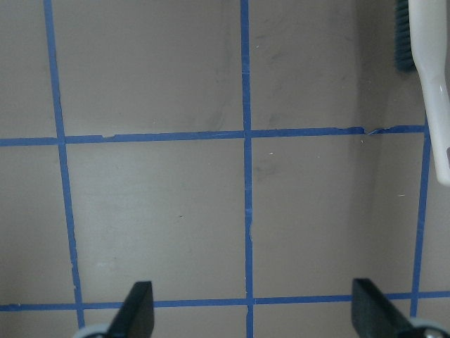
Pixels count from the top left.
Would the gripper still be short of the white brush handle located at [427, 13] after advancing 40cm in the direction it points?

no

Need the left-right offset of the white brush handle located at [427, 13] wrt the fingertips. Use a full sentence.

The lateral move that lines the hand up with the white brush handle located at [427, 13] is 21cm right.

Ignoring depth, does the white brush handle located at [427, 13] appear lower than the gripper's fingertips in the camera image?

No.

